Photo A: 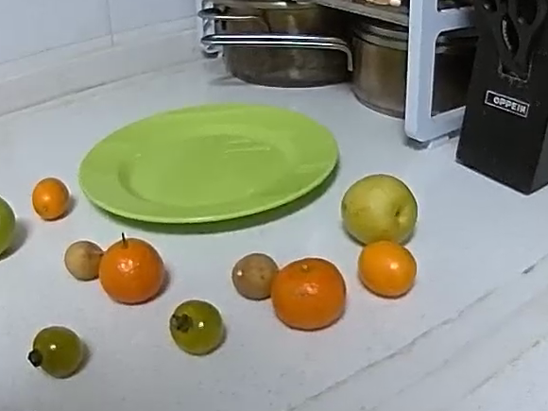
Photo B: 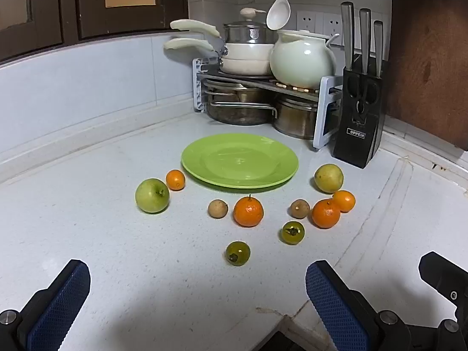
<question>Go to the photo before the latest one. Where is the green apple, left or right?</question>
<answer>Right</answer>
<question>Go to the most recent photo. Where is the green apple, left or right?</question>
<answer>Left</answer>
